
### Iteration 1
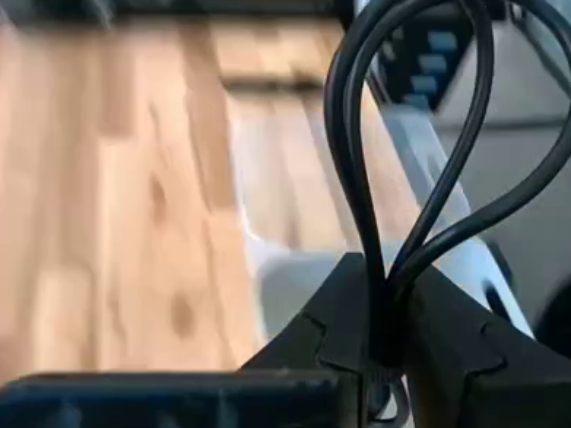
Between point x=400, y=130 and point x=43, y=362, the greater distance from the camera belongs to point x=400, y=130.
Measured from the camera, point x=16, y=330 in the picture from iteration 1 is 38.7 cm away.

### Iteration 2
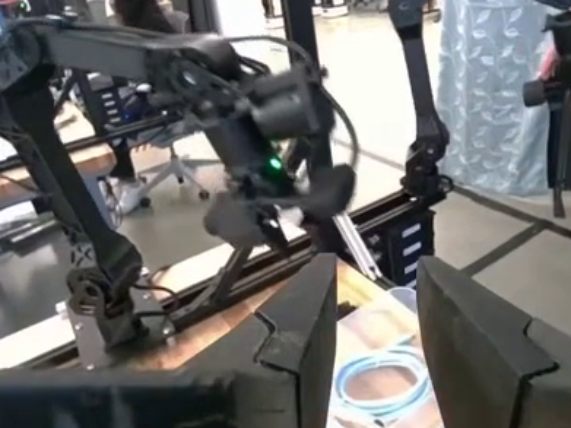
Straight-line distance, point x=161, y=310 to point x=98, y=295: 10.8 cm.
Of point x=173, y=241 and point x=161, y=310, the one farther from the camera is point x=173, y=241.
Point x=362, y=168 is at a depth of 314.2 cm.
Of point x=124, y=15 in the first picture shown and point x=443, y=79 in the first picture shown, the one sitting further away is point x=443, y=79 in the first picture shown.
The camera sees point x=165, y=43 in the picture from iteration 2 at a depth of 48.8 cm.
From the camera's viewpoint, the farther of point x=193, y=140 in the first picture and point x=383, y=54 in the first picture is point x=383, y=54 in the first picture.
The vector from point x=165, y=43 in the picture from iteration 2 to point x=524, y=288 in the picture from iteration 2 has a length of 183.3 cm.
